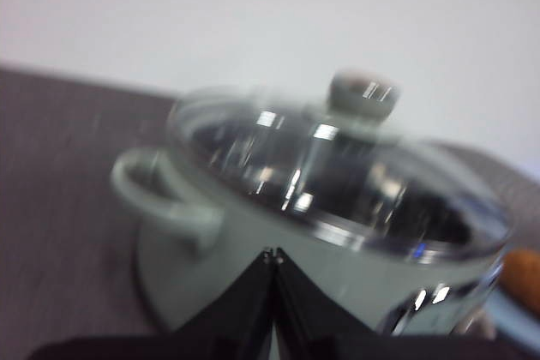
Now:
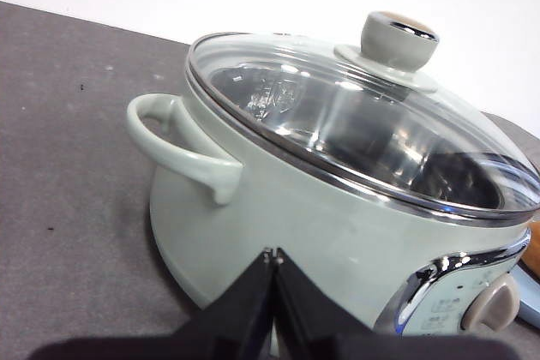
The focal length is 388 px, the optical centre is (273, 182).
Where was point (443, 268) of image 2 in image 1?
[420, 303]
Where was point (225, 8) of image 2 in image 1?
[207, 61]
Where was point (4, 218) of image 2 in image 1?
out of view
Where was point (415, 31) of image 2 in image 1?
[379, 84]
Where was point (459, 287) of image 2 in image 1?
[439, 324]
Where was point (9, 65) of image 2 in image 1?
out of view
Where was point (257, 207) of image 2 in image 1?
[239, 255]
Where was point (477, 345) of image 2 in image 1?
on the gripper
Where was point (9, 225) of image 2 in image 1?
out of view
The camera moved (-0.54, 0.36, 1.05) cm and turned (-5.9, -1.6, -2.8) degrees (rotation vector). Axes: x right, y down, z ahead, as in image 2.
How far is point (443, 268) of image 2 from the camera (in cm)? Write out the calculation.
Same point in image 1: (420, 303)
Lens distortion: small
Corrected for the turn = (420, 303) rotated by (5.9, 1.6, 2.8) degrees = (423, 269)
Disparity in x = 423 - 443 = -20 px
Pixels from centre = 423 - 273 = 150 px
Depth = (focal length * move right - pixels from centre * move ahead) / disparity = (388 * (-0.54) - 150 * 1.05) / (-20) = (-209.52 - 157.5) / (-20) = -367.02 / (-20) = 18.4 cm
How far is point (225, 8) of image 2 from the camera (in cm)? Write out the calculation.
Same point in image 1: (207, 61)
Lens distortion: small
Corrected for the turn = (207, 61) rotated by (5.9, 1.6, 2.8) degrees = (223, 13)
Disparity in y = 13 - 8 = 5 px, too small to triangulate
Estimated depth ~ 69.3 cm
